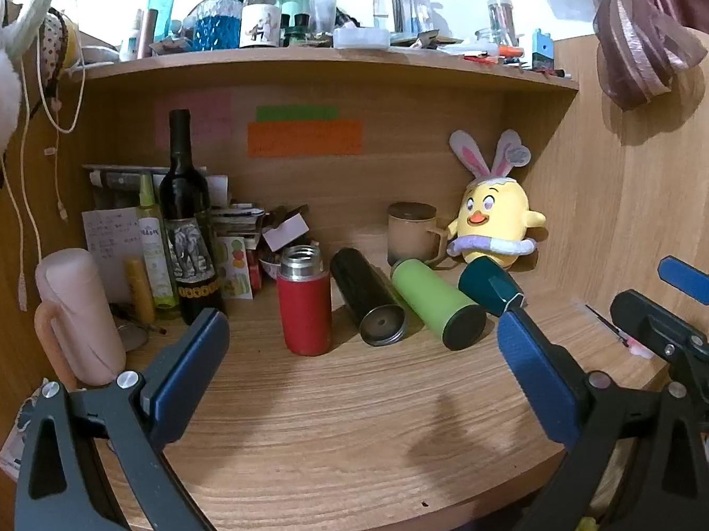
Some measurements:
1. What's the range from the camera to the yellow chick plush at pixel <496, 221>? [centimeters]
54.8 centimeters.
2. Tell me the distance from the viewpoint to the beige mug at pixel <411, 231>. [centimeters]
56.8 centimeters.
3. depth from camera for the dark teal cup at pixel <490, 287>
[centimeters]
43.9 centimeters.
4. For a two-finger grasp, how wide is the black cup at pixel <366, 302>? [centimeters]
5.8 centimeters.
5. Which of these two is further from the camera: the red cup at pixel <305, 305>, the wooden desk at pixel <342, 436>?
The red cup.
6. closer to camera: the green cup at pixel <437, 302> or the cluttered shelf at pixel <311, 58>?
The cluttered shelf.
